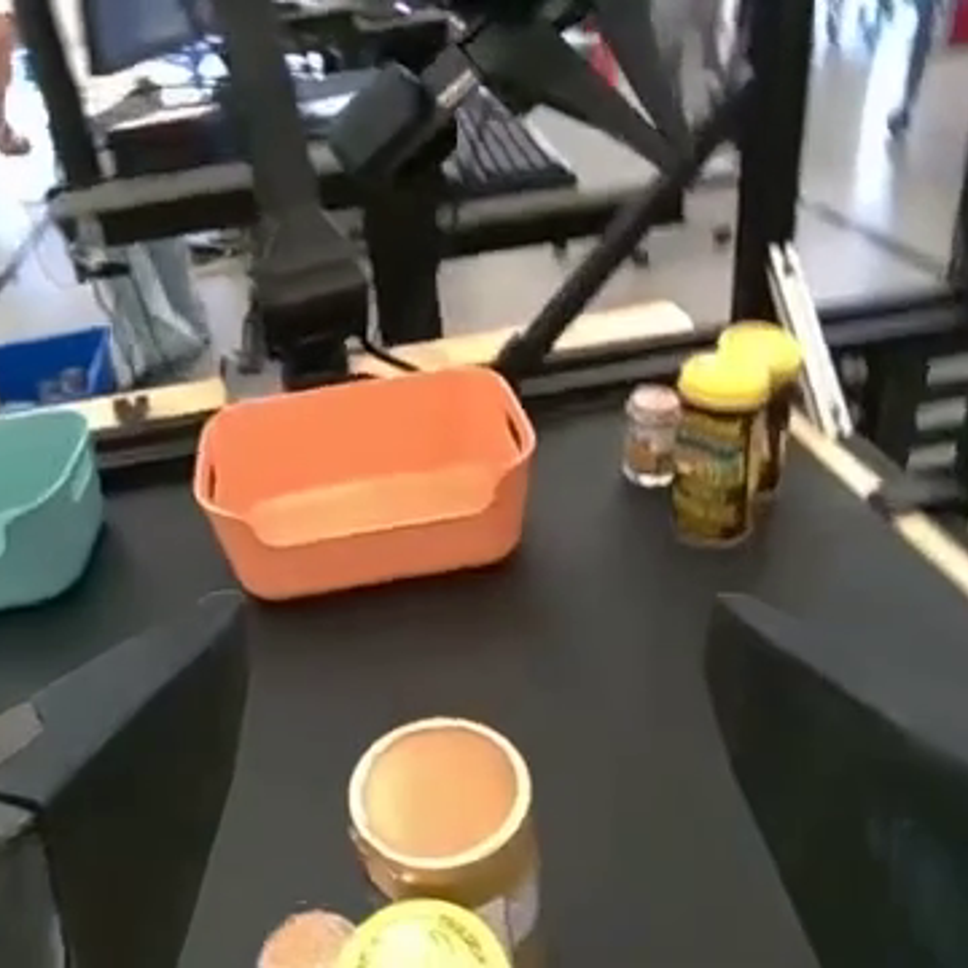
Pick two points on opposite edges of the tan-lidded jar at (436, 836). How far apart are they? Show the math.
True size ≈ 5.9 cm
Edges: (350, 836), (536, 836)
Size in pixels = 536 - 350 = 186 px
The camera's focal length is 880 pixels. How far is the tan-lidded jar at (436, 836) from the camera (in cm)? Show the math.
Distance = focal length · true size / size in pixels = 880 · 5.9 / 186 = 27.9 cm
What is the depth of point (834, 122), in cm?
435.1
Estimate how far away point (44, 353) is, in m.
2.866
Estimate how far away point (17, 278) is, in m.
3.678
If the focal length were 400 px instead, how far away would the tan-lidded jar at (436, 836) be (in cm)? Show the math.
Distance = focal length · true size / size in pixels = 400 · 5.9 / 186 = 12.7 cm
